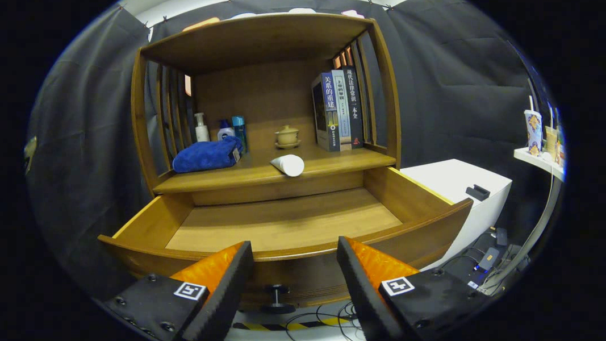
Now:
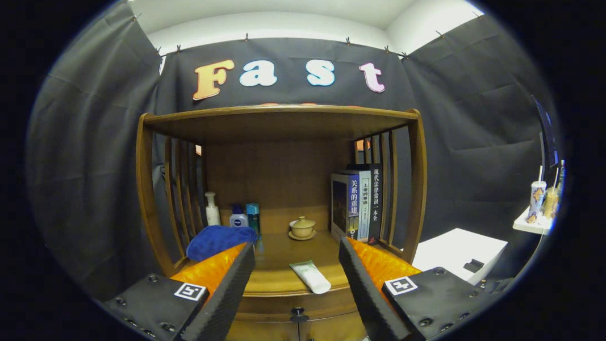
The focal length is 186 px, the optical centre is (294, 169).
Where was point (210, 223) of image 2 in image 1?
[199, 140]
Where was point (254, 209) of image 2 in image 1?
[239, 121]
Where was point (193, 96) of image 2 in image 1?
hidden
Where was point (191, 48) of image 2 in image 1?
[176, 15]
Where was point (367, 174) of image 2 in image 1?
[340, 72]
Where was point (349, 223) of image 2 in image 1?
[328, 118]
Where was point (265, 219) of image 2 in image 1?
[252, 133]
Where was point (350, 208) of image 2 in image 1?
[326, 103]
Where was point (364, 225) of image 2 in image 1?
[344, 122]
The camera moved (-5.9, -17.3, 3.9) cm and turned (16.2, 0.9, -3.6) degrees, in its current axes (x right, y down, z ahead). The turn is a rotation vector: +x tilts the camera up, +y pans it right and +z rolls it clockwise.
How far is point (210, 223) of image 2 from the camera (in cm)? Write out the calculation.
Same point in image 1: (199, 140)
Lens distortion: too large to triangulate
Estimated depth: about 56.4 cm
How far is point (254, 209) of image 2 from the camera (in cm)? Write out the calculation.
Same point in image 1: (239, 121)
Lens distortion: too large to triangulate
Estimated depth: about 57.9 cm
